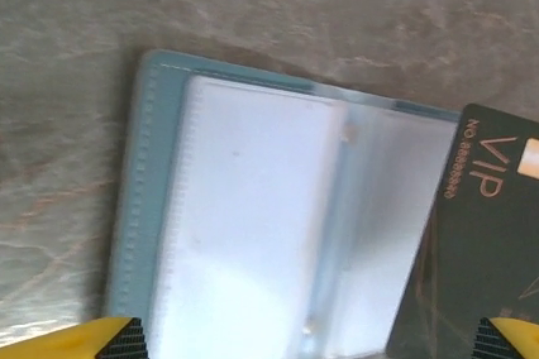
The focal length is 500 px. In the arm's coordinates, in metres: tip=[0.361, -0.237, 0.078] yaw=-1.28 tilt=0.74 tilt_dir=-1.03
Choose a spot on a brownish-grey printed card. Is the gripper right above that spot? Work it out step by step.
Brownish-grey printed card: pixel (529, 190)
Where the gripper would land: (176, 244)
Error right in the picture: about 0.091 m
Error up in the picture: about 0.007 m
Picture right, in the arm's axes = (cos(yaw), sin(yaw)) = (cos(-1.28), sin(-1.28)) = (0.287, -0.958)
Picture up, in the arm's axes = (-sin(yaw), cos(yaw)) = (0.958, 0.287)
Move = error right * picture right + error up * picture up = 0.091 * (0.287, -0.958) + 0.007 * (0.958, 0.287) = (0.033, -0.085) m
Target = tip + move = (0.361, -0.237) + (0.033, -0.085) = (0.394, -0.322) m
Length of the move = sqrt(0.033^2 + (-0.085)^2) = 0.091 m
Lined up (within 0.02 m)? 0.091 >= 0.02, so no
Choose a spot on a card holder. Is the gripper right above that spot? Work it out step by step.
Card holder: pixel (276, 192)
Where the gripper would land: (176, 244)
Error right in the picture: about 0.033 m
Error up in the picture: about 0.007 m
Picture right, in the arm's axes = (cos(yaw), sin(yaw)) = (cos(-1.28), sin(-1.28)) = (0.287, -0.958)
Picture up, in the arm's axes = (-sin(yaw), cos(yaw)) = (0.958, 0.287)
Move = error right * picture right + error up * picture up = 0.033 * (0.287, -0.958) + 0.007 * (0.958, 0.287) = (0.016, -0.030) m
Target = tip + move = (0.361, -0.237) + (0.016, -0.030) = (0.377, -0.267) m
Length of the move = sqrt(0.016^2 + (-0.030)^2) = 0.034 m
Lined up (within 0.02 m)? 0.034 >= 0.02, so no
